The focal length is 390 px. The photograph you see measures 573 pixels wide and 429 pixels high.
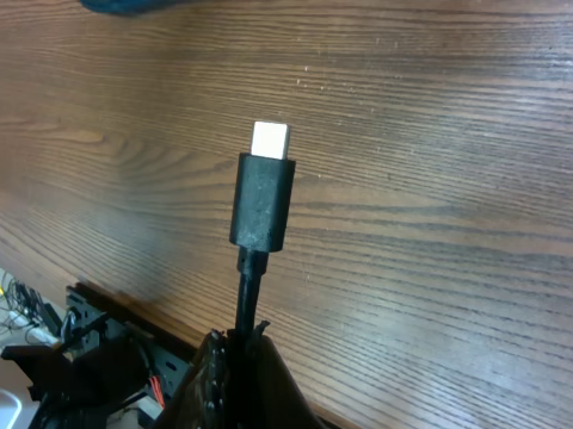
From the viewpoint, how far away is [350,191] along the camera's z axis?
29.1 cm

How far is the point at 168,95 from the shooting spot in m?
0.361

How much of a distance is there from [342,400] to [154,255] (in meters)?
0.236

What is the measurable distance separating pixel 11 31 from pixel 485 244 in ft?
1.969

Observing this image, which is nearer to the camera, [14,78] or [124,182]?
[124,182]

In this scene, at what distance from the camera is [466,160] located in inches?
9.85

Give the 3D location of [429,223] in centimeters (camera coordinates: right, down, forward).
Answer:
(9.4, 0.6, 26.8)

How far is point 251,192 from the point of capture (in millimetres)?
87

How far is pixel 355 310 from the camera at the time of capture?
0.306 m

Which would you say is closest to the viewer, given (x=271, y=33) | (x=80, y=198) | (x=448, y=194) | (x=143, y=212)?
(x=448, y=194)

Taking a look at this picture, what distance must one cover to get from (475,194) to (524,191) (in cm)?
2.5

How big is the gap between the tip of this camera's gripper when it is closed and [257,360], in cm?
1.8

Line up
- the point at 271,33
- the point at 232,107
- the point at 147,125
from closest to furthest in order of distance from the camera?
the point at 271,33 < the point at 232,107 < the point at 147,125

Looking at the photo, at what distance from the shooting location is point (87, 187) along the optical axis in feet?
1.491

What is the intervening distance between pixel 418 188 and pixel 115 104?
1.052ft

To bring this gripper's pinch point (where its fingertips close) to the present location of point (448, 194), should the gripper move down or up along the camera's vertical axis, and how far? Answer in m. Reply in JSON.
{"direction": "up", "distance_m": 0.047}

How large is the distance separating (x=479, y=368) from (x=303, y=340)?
0.429 feet

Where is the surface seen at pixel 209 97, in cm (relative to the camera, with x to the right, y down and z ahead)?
(-6.9, -10.5, 33.8)

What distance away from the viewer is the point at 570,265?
0.773ft

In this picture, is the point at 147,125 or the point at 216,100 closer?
the point at 216,100

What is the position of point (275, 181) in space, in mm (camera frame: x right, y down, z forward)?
(-3, -7, 86)

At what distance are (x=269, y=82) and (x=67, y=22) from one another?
0.286m

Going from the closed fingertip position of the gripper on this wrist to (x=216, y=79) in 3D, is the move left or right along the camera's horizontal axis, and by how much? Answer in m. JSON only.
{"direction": "left", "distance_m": 0.051}

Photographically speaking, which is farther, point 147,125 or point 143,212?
point 143,212

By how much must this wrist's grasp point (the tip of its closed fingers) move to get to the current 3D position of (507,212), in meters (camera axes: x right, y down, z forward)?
(0.142, -0.036, 0.151)

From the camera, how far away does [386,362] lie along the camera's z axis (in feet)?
0.992

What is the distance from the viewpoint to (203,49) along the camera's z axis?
1.089 feet
